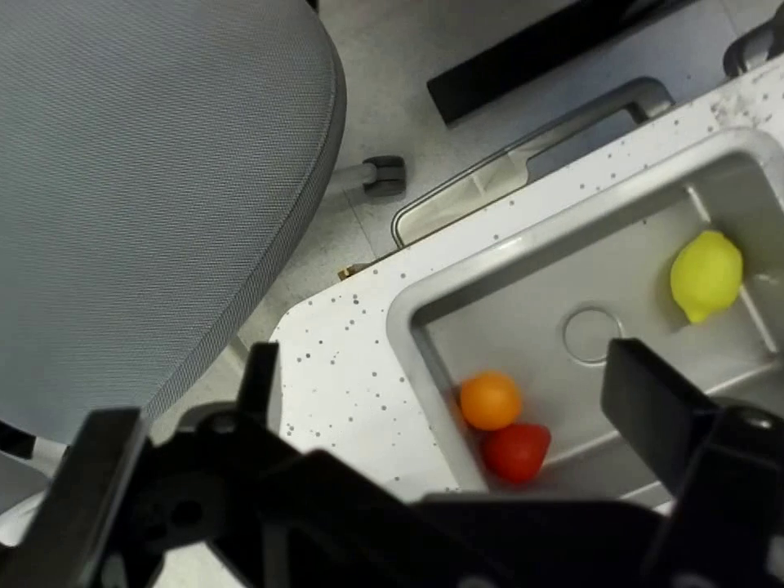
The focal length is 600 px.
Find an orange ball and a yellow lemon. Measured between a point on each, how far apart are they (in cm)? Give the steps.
Orange ball: pixel (491, 400), depth ≈ 39.5 cm
Yellow lemon: pixel (708, 276), depth ≈ 37.3 cm
Gap in the image plane ≈ 15.3 cm
Depth gap = 39.5 − 37.3 = 2.2 cm
Distance = √(gap in the image plane² + depth gap²) = √(15.3² + 2.2²) = 15.5 cm
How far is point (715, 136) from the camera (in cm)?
33.8
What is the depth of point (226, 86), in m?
0.484
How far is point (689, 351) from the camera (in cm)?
40.4
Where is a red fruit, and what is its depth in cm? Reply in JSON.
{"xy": [516, 452], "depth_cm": 38.6}
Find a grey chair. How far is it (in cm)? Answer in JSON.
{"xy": [91, 188], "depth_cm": 49.1}
